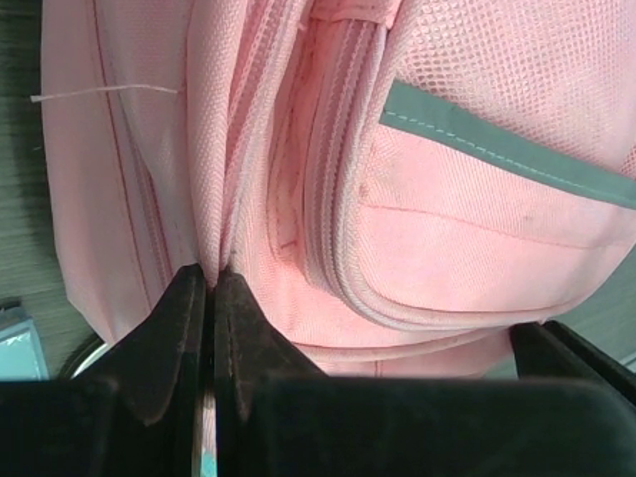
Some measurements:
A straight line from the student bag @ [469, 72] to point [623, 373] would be eight inches long.
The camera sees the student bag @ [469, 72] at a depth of six inches.
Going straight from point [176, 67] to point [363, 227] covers three inches.
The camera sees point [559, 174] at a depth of eight inches.
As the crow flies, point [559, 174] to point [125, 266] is six inches.
